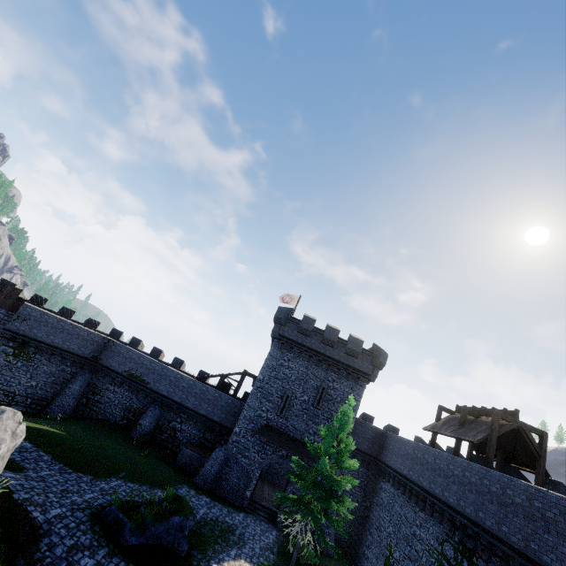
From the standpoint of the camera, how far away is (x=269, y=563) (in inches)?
677

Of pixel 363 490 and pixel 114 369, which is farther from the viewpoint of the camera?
pixel 114 369

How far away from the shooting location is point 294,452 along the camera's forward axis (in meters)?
24.5

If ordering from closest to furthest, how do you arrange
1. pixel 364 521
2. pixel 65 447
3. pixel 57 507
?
pixel 57 507, pixel 65 447, pixel 364 521

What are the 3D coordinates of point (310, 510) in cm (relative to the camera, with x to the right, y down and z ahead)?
(159, 1303, 1619)

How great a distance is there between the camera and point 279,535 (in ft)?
70.9

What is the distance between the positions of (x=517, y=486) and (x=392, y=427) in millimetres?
20678

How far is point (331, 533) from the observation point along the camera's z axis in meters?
22.9

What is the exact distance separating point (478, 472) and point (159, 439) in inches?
1054

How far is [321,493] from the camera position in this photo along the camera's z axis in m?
16.6

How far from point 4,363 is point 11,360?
1.57ft

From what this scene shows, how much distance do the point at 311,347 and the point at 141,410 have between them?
61.0 feet

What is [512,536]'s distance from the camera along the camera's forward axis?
12172 millimetres

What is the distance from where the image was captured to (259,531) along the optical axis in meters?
20.5

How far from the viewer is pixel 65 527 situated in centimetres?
1215

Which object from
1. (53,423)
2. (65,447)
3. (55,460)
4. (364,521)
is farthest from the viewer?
(364,521)

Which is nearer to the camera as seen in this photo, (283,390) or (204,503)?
(204,503)

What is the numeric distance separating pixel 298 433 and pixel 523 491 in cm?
1665

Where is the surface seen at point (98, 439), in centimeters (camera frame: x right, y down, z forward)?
(-1511, 1279, 2319)

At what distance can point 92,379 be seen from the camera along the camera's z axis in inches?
1174

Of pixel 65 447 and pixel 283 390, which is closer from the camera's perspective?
pixel 65 447

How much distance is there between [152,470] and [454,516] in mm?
20514

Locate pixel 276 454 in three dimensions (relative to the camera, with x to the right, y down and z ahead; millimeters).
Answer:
(-586, 15108, 24984)
